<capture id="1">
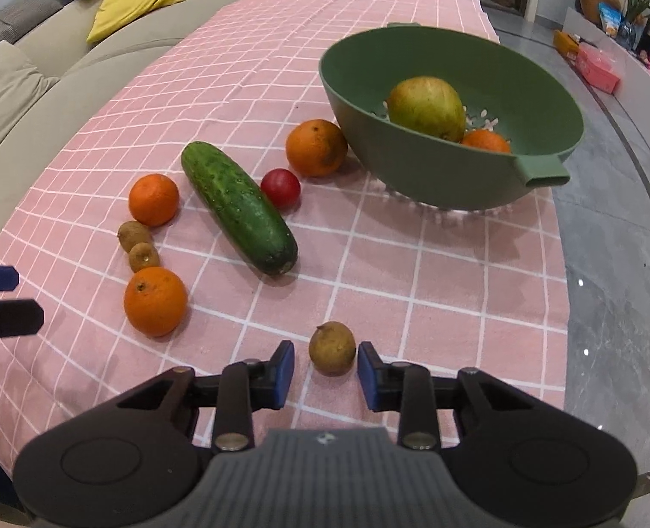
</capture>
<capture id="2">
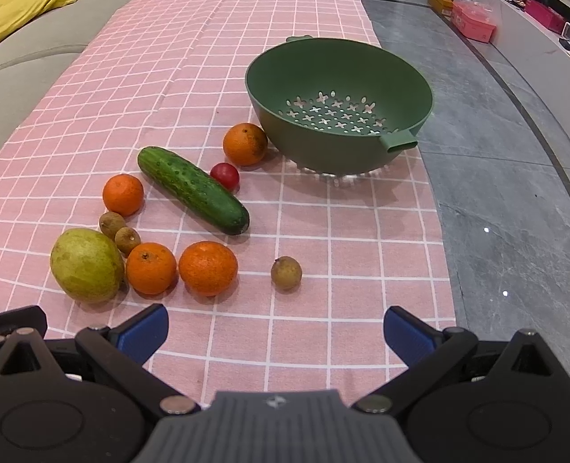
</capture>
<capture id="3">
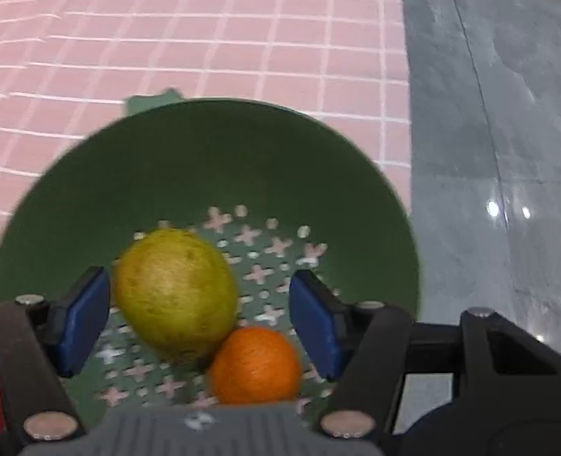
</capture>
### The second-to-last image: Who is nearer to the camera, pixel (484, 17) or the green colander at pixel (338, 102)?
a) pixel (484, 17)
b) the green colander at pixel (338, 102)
b) the green colander at pixel (338, 102)

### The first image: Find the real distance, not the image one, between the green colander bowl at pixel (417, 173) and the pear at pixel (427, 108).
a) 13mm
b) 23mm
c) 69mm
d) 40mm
c) 69mm

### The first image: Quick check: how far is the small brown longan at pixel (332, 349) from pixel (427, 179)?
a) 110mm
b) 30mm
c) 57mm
a) 110mm

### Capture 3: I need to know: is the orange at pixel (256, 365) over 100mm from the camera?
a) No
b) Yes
b) Yes

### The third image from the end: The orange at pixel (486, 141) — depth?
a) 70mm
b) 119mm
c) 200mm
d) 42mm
c) 200mm

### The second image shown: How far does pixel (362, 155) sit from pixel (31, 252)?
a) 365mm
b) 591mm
a) 365mm

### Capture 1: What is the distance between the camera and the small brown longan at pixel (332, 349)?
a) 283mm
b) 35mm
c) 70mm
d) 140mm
d) 140mm

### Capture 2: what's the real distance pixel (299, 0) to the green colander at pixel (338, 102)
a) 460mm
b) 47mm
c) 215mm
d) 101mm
a) 460mm

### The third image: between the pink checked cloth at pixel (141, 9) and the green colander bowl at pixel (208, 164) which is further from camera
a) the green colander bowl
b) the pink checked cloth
b) the pink checked cloth

